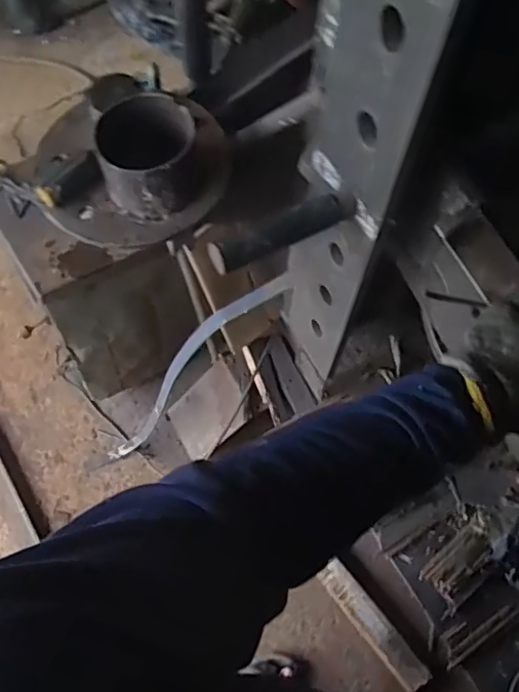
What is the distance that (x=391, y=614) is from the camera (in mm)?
1253

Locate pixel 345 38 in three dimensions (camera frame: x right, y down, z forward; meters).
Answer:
(0.072, -0.258, 0.522)

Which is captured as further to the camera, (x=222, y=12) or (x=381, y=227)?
(x=222, y=12)

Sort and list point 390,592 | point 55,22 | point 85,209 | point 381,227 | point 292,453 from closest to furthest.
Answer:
1. point 292,453
2. point 381,227
3. point 85,209
4. point 390,592
5. point 55,22

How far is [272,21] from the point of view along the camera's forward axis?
89.0 centimetres

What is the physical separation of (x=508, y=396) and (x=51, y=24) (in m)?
2.209

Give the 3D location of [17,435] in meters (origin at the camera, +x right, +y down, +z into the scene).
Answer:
(-0.639, 0.240, 1.488)

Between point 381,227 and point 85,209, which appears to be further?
point 85,209

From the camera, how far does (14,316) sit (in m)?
1.660

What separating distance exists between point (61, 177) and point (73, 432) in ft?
3.025

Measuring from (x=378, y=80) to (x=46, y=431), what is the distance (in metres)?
1.233

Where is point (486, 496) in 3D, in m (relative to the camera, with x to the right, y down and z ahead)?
(0.396, 0.268, 1.004)

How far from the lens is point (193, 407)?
1360 millimetres

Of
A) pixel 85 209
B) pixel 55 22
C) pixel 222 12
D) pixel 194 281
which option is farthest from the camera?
pixel 55 22

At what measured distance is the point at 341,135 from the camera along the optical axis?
593mm

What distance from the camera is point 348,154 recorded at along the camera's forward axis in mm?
602

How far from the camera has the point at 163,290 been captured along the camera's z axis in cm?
124.3

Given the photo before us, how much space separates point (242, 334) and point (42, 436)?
61.2 centimetres

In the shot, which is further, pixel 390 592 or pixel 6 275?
pixel 6 275

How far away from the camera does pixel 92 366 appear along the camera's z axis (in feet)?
4.279

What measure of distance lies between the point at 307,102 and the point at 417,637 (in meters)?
1.105

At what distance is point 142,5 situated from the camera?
37.13 inches

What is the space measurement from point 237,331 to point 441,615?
2.234 feet
